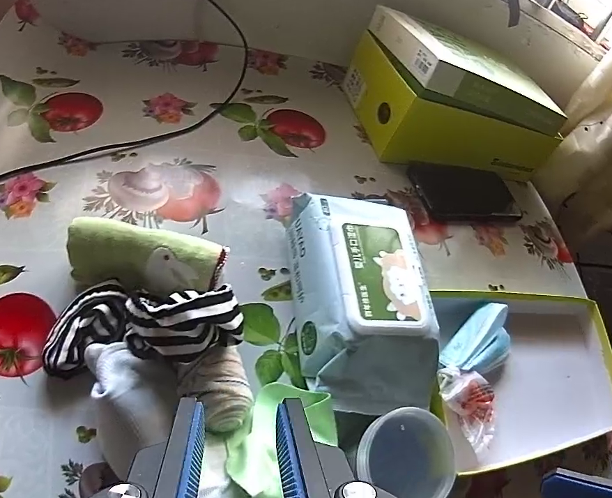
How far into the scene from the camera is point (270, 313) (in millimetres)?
330

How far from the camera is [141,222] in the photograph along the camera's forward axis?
33.8cm

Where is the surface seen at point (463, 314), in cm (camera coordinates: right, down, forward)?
(14.9, 5.7, 38.1)

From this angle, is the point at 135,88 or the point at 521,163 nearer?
the point at 135,88

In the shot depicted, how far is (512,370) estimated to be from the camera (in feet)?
1.216

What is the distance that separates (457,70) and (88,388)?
0.431 meters

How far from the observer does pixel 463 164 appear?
51.9 cm

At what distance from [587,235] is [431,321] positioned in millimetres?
491

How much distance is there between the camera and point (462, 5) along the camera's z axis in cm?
49.3

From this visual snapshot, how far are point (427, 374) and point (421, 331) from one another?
0.036 metres

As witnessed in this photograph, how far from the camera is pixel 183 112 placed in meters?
0.434

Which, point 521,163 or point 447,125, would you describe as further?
point 521,163

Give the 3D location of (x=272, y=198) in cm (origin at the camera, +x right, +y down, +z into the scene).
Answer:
(-3.0, -4.7, 39.8)

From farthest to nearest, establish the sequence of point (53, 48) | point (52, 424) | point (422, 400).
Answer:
1. point (53, 48)
2. point (422, 400)
3. point (52, 424)

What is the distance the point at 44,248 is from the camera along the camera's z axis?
0.975 feet

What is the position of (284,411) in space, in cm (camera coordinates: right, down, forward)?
(-0.5, 4.4, 11.1)

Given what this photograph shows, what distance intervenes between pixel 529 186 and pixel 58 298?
24.37 inches

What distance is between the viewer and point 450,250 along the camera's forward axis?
437mm

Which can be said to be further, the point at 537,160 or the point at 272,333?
the point at 537,160

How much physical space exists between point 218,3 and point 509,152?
40.8 centimetres

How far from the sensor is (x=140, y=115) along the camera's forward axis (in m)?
0.414

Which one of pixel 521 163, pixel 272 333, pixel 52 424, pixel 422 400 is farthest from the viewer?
pixel 521 163
